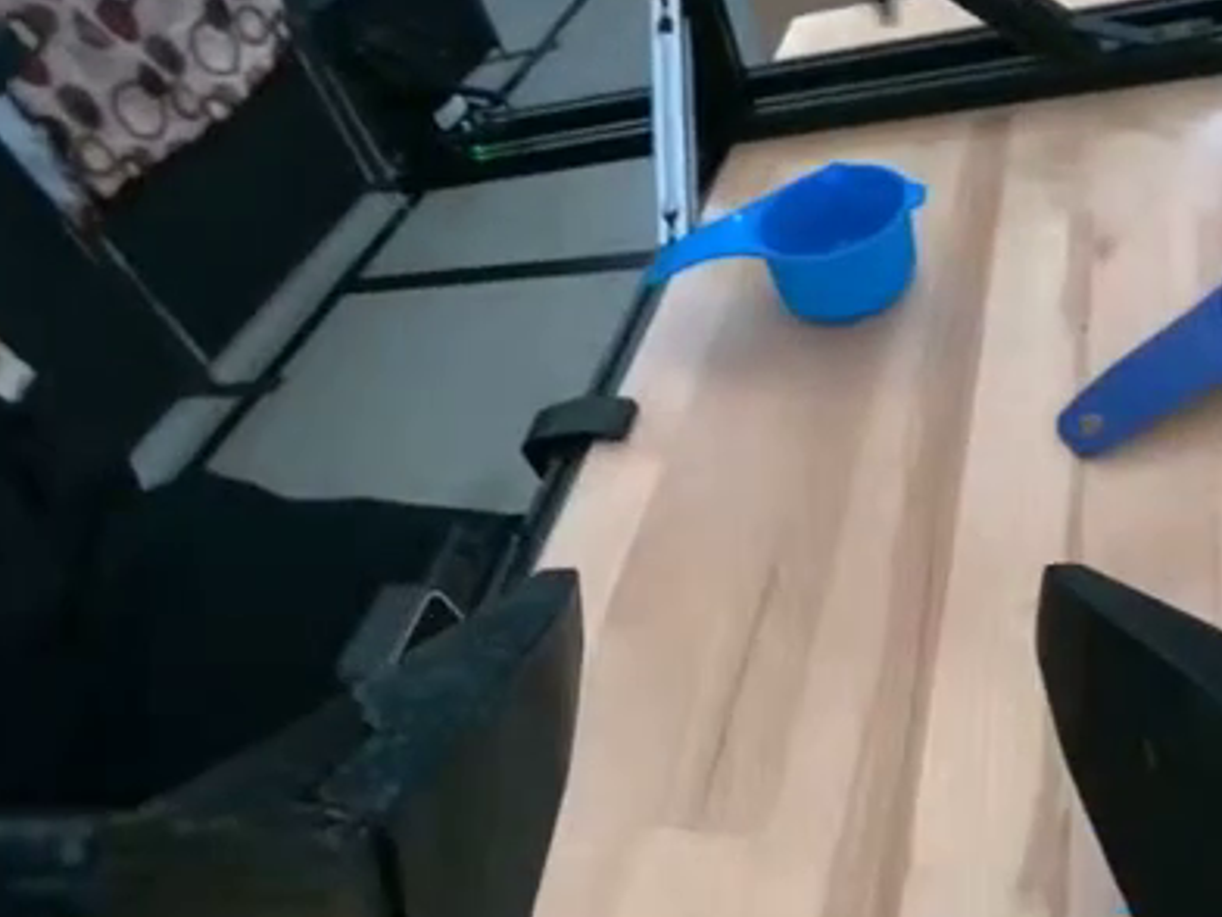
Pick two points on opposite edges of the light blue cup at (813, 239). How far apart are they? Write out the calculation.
Real span ≈ 10.8 cm
Edges: (706, 224), (913, 254)
Apparent span = √((913 - 706)² + (254 - 224)²) = 209 px
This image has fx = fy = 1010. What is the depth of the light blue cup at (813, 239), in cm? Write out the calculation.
Depth = focal length · real span / apparent span = 1010 · 10.8 / 209 = 52.2 cm
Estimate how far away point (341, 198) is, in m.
2.762
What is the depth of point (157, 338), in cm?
225.9
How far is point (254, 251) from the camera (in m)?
2.499
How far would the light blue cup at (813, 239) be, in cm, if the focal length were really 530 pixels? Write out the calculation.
Depth = focal length · real span / apparent span = 530 · 10.8 / 209 = 27.4 cm
